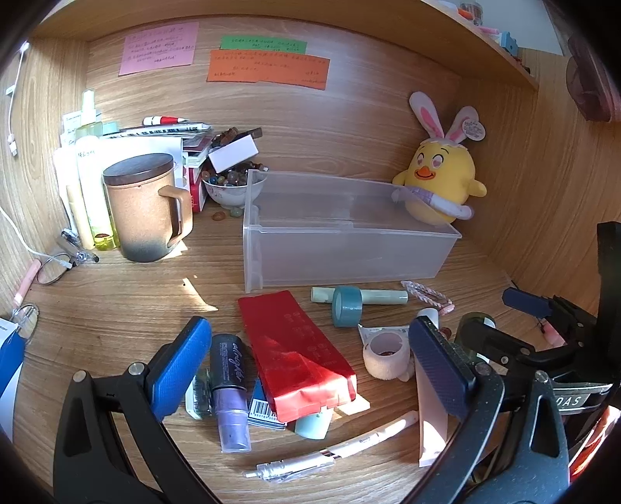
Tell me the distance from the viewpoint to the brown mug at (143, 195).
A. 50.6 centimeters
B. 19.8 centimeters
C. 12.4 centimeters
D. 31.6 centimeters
B
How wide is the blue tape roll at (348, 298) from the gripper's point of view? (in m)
0.027 meters
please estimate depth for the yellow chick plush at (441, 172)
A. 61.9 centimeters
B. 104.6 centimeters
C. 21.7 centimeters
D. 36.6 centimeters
D
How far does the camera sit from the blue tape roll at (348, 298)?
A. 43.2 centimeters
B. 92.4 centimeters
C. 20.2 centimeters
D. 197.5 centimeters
C
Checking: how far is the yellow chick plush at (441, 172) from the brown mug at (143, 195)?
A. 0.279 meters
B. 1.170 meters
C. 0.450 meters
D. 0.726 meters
C
